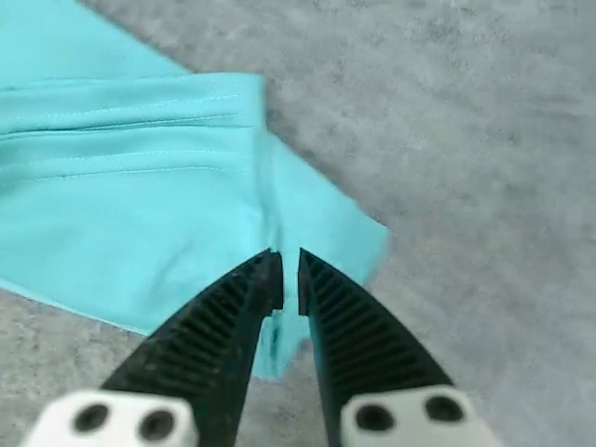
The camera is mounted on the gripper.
### Which would the camera see as farther away: the point at (331, 305) or the point at (548, 53)?
the point at (548, 53)

### Which would the camera see as farther away: the point at (146, 421) or the point at (484, 20)?
the point at (484, 20)

### Guess how far the point at (422, 110) is from the lens.
18.9 cm

### Range to the point at (424, 260)?
21.0 cm

